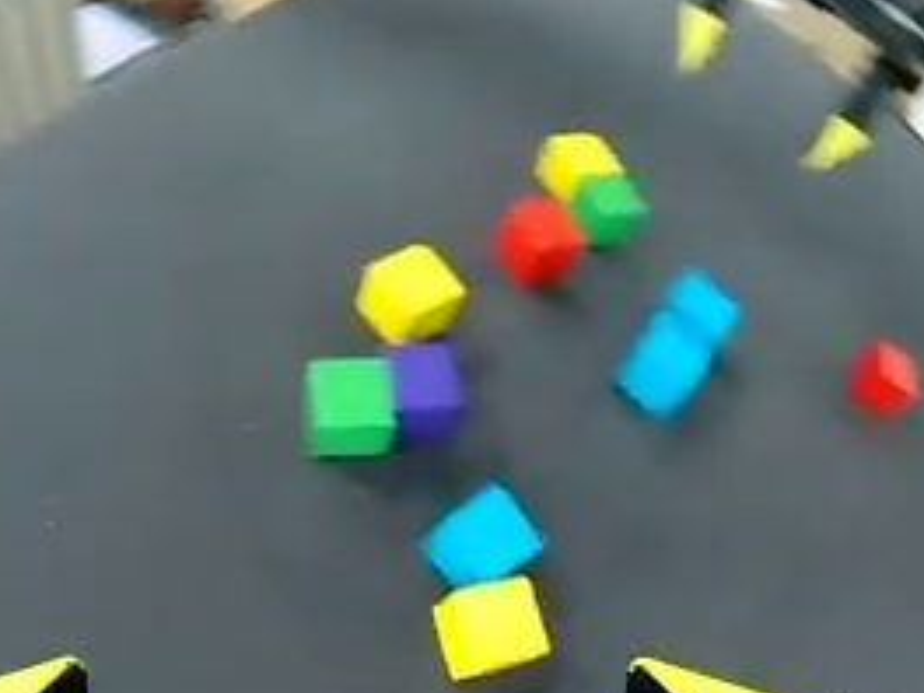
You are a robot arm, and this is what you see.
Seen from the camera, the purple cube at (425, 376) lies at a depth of 30.1cm.
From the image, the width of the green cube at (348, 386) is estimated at 3.4cm.
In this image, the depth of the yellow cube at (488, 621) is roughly 26.0cm.
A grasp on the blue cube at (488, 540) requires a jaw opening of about 3.9cm.
